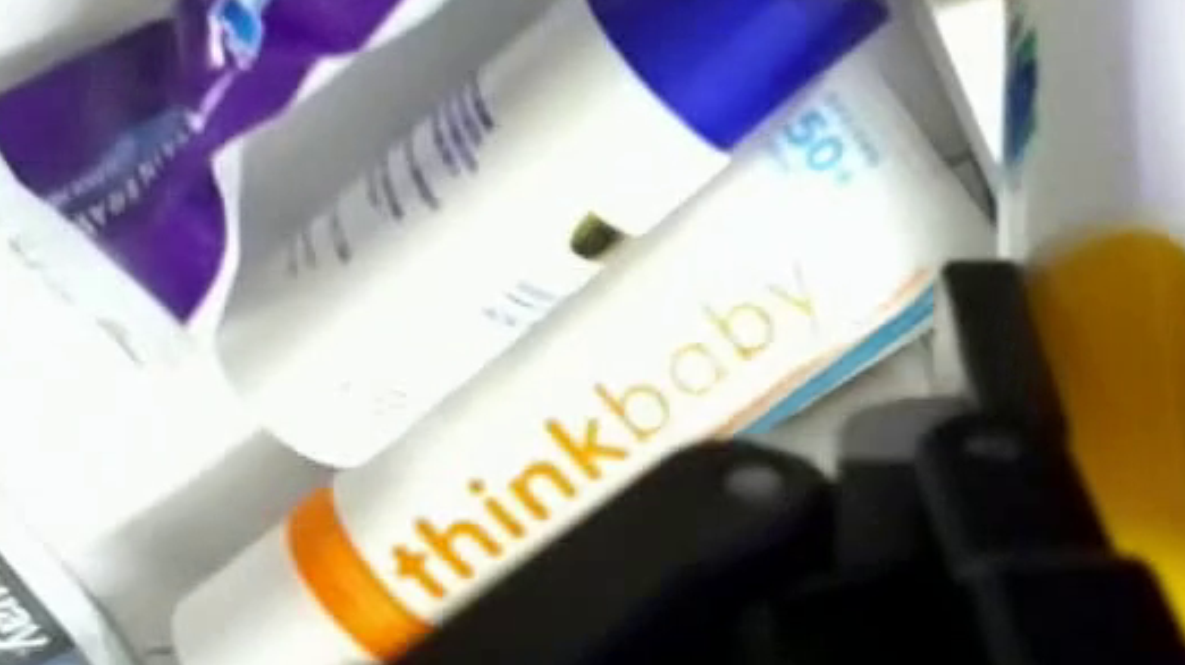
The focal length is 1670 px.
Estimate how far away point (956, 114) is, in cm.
26.7
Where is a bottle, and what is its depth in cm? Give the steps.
Pixel: (575, 141)
Opposite edges: (463, 86), (608, 257)
Size in the image = √((608 − 463)² + (257 − 86)²) = 224 px
Real size ≈ 3.5 cm
Distance from the camera = focal length × real size / size in the image = 1670 × 3.5 / 224 = 26.1 cm
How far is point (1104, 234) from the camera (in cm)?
16.9
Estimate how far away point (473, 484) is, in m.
0.288
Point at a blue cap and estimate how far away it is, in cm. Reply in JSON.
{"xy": [725, 1], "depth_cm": 25.1}
